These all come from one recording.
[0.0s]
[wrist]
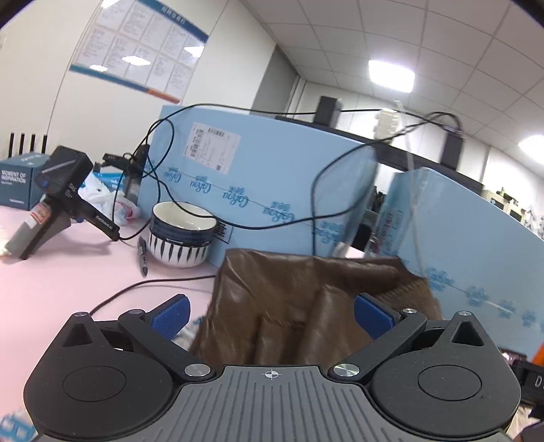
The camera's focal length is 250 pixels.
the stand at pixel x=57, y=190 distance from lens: 0.247 metres
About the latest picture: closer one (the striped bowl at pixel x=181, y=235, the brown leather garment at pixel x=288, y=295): the brown leather garment
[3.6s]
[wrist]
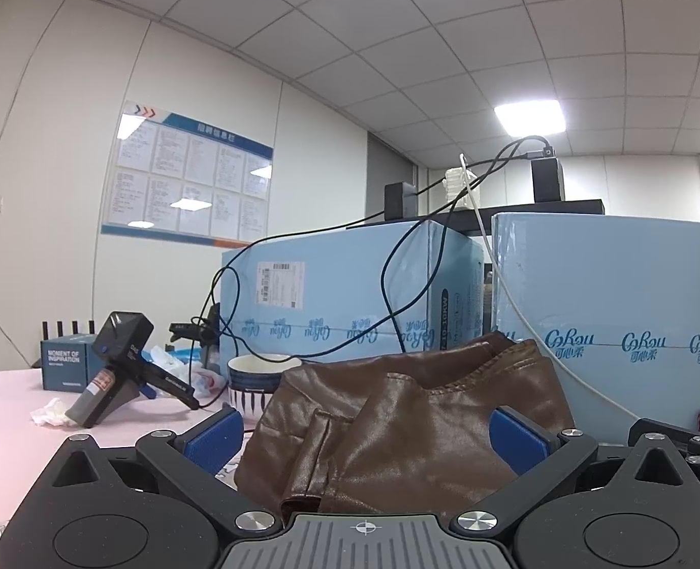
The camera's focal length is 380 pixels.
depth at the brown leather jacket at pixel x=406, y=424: 0.266 metres
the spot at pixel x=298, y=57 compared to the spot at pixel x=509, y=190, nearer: the spot at pixel x=298, y=57
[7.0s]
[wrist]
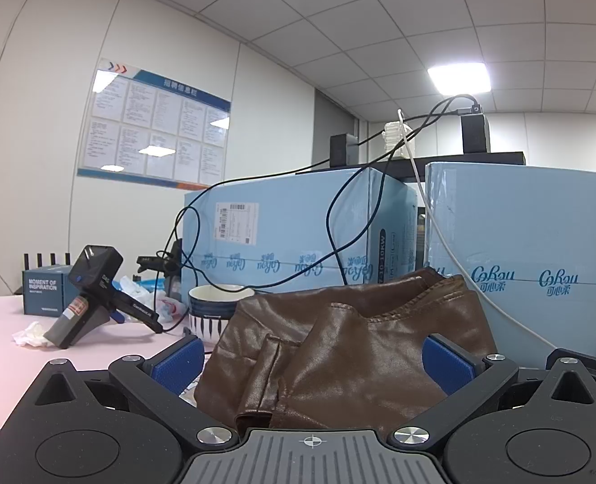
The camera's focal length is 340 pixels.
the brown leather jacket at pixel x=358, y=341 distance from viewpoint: 0.279 metres
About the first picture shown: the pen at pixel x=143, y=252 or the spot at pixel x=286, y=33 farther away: the spot at pixel x=286, y=33
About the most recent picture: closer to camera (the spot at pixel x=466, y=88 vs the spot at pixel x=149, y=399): the spot at pixel x=149, y=399
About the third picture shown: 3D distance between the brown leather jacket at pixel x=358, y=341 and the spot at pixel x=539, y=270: 0.237 metres
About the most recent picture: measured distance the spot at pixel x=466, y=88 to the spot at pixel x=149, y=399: 3.744 metres
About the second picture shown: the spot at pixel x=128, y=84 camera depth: 1.710 metres
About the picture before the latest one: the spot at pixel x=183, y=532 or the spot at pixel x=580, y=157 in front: the spot at pixel x=183, y=532
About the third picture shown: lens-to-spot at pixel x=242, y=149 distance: 2.723 metres
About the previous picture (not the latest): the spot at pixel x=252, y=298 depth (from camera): 0.663 metres
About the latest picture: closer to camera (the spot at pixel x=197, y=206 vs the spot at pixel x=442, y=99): the spot at pixel x=197, y=206
